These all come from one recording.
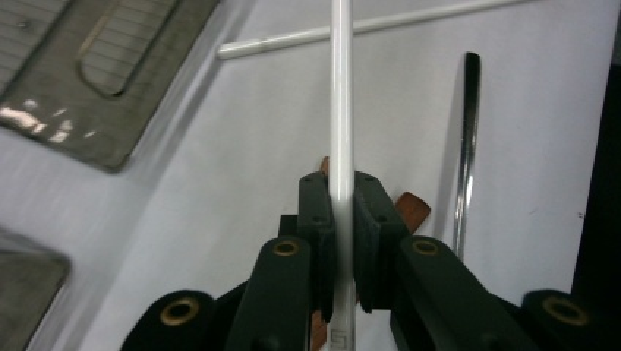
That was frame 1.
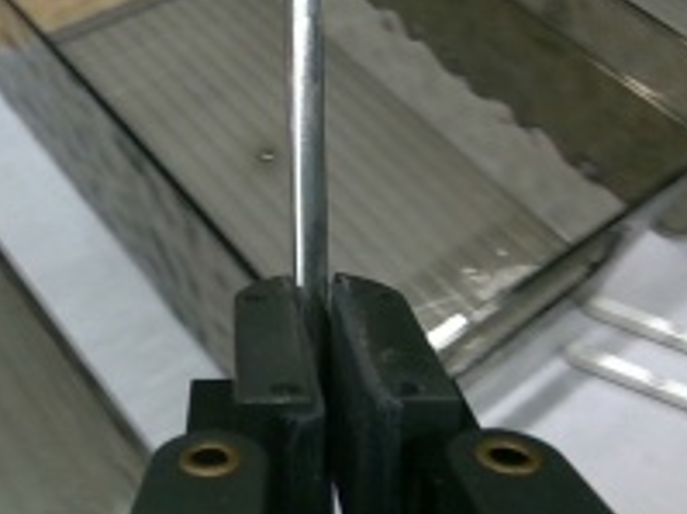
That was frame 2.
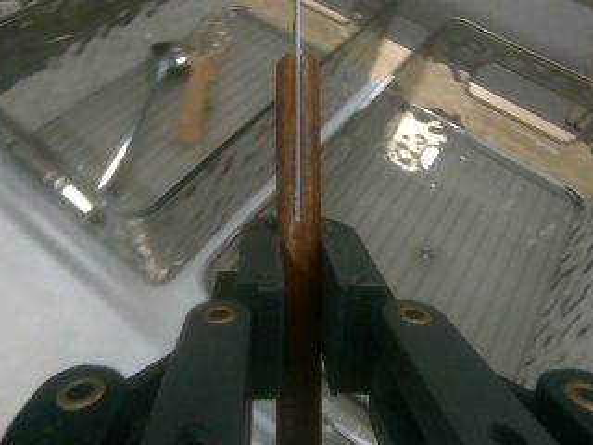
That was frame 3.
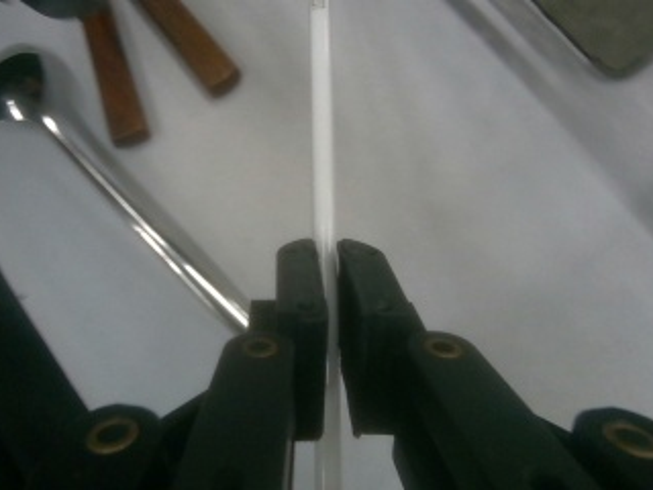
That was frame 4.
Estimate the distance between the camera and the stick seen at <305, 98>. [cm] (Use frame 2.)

approx. 10.1 cm

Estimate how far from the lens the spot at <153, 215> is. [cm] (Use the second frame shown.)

approx. 24.0 cm

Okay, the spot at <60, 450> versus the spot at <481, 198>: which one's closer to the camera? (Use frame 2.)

the spot at <60, 450>

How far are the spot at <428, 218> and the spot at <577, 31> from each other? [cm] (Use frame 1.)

approx. 15.1 cm

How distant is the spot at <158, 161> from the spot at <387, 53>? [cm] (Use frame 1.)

approx. 15.4 cm

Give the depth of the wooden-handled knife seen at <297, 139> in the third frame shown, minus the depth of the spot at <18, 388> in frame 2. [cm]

-15.6 cm

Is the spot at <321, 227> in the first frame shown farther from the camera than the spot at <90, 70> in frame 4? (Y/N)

N

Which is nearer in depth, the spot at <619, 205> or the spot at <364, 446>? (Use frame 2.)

the spot at <364, 446>

